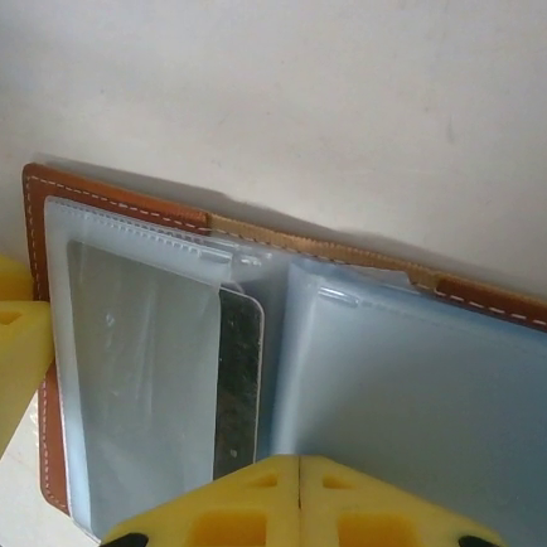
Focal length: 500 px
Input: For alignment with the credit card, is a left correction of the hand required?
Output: yes
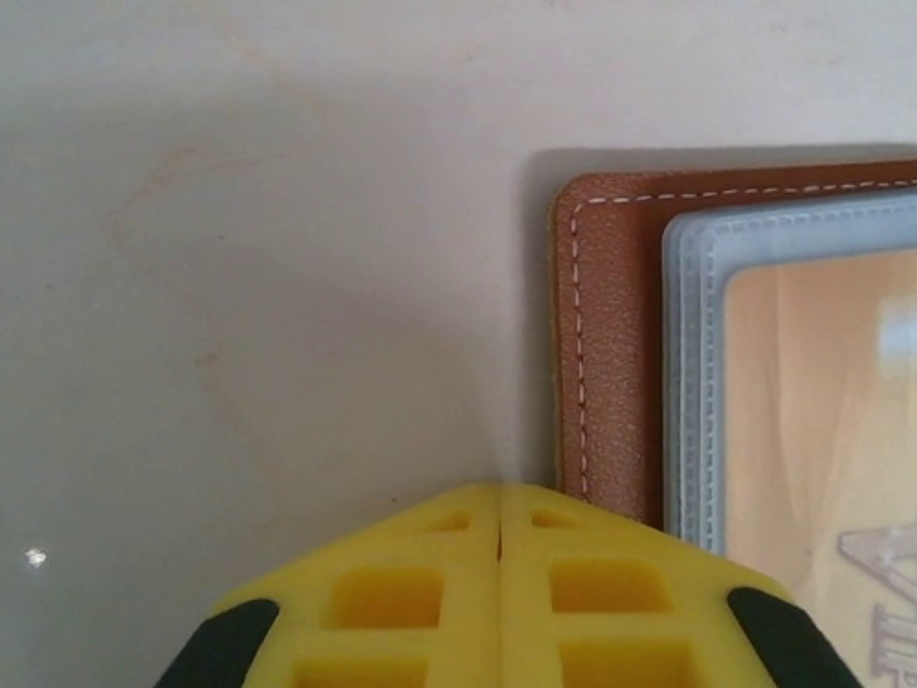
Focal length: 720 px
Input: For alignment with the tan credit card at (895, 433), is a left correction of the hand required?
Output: no
